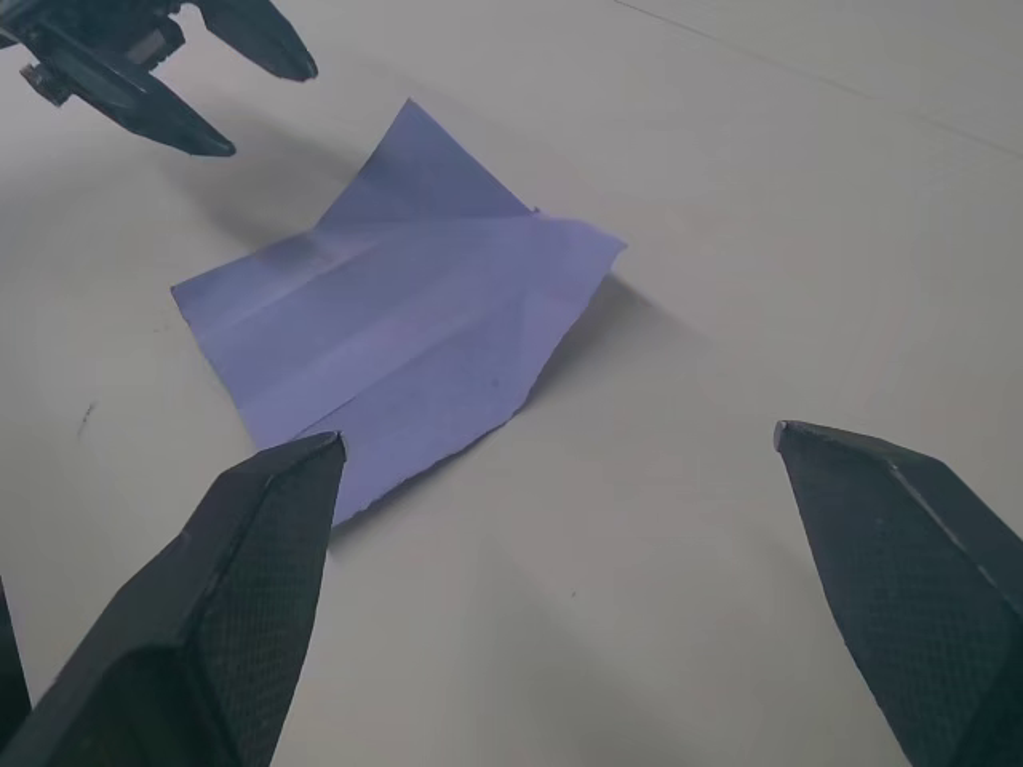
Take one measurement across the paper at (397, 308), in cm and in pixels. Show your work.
Real size: about 13.7 cm
Endpoints: (247, 427), (525, 208)
Size in pixels = sqrt((525 - 247)^2 + (427 - 208)^2) = 354 px
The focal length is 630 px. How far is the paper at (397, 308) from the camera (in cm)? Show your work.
Distance from the camera = focal length * real size / size in pixels = 630 * 13.7 / 354 = 24.4 cm
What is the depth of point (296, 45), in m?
0.240
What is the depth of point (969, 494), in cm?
6.8
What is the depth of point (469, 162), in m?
0.270
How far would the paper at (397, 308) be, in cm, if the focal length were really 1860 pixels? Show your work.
Distance from the camera = focal length * real size / size in pixels = 1860 * 13.7 / 354 = 72.0 cm
